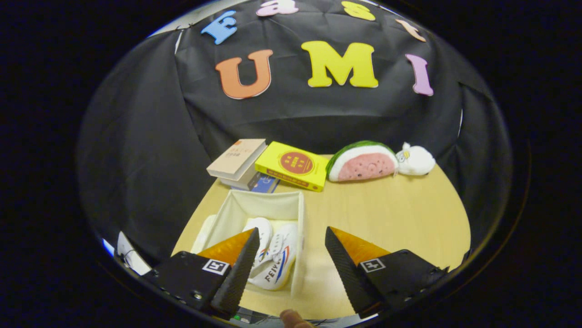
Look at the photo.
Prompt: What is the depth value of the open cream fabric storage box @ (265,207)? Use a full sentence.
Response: The image puts the open cream fabric storage box @ (265,207) at a depth of 36.9 centimetres.

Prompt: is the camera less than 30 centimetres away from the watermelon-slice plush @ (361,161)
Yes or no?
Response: no

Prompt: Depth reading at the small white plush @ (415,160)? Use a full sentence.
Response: Judging by eye, the small white plush @ (415,160) is 44.9 centimetres from the camera.

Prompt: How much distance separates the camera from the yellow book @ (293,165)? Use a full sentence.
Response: Along the camera's viewing axis, the yellow book @ (293,165) is 55.4 centimetres out.

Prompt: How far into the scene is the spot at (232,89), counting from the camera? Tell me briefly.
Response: The spot at (232,89) sits 61.8 centimetres from the camera.

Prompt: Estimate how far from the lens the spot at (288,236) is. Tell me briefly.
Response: The depth of the spot at (288,236) is 36.0 centimetres.

